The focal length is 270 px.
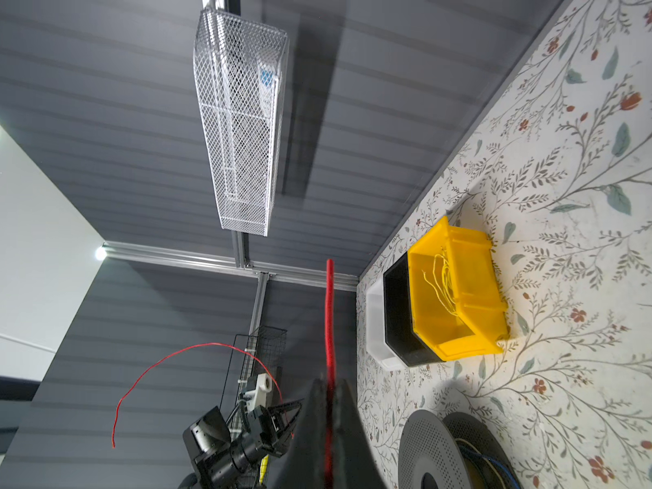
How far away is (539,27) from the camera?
0.391 metres

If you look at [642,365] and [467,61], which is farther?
[467,61]

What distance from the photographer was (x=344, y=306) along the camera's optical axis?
3.598 ft

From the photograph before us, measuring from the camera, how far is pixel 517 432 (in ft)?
1.087

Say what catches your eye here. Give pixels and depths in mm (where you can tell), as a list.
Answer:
- dark cables [477,459]
- spool [428,444]: 65 mm

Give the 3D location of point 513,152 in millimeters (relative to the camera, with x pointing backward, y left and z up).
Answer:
(-390, -273, 126)

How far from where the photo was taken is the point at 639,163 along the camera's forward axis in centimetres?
24.4

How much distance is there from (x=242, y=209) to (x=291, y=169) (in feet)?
0.523

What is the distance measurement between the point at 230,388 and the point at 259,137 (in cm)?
77.1

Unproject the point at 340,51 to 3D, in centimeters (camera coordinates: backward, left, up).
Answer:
(-43.4, -2.3, 29.0)

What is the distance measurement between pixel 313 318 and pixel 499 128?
0.830 metres

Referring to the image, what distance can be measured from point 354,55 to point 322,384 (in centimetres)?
48.3

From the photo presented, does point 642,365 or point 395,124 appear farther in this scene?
point 395,124

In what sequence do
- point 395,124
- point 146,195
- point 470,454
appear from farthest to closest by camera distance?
point 146,195, point 395,124, point 470,454

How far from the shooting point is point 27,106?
1.790ft

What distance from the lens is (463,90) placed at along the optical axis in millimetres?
473

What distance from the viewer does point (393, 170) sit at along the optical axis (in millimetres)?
642

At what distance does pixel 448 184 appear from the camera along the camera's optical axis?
0.549 m
